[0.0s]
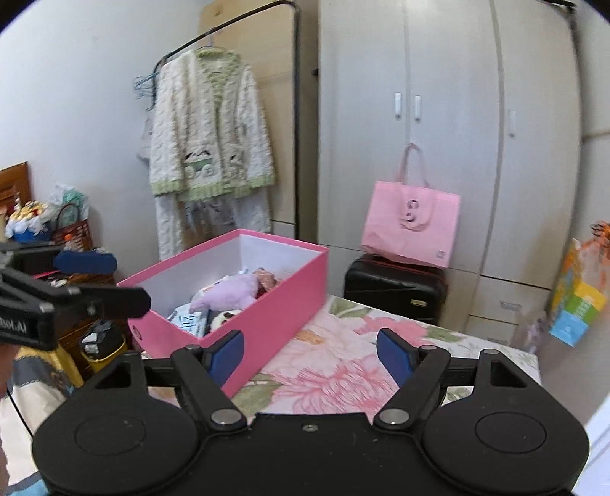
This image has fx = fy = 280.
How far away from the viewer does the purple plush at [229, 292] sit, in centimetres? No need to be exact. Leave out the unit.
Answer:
39
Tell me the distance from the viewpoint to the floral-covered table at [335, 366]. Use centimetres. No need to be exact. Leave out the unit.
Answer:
38
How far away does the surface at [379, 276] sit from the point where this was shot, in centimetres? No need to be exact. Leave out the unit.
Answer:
94
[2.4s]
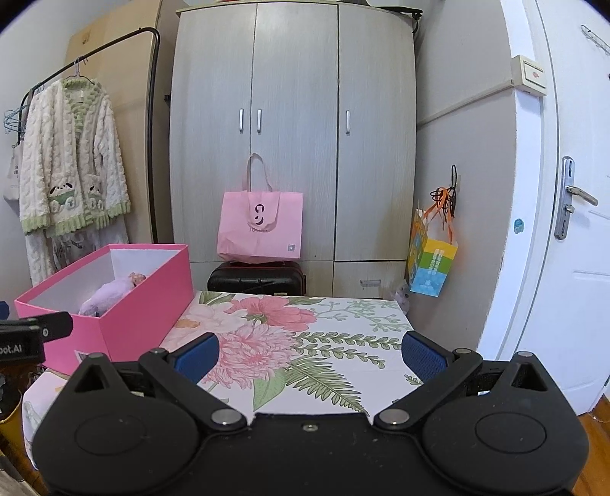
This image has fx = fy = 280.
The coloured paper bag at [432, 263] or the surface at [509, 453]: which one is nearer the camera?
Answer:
surface at [509, 453]
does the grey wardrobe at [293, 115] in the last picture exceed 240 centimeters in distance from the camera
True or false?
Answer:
False
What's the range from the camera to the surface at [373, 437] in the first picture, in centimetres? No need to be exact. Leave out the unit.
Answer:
5
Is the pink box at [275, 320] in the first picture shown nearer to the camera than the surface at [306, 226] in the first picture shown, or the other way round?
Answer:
pink box at [275, 320] in the first picture shown
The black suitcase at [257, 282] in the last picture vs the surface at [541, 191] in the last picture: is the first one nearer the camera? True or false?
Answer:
False
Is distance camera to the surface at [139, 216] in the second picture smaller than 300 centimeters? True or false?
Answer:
True
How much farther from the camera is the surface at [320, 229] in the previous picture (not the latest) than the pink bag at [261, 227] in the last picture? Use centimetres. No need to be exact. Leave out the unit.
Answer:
17
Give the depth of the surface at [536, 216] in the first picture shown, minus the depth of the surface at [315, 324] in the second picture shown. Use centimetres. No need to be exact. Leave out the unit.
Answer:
31
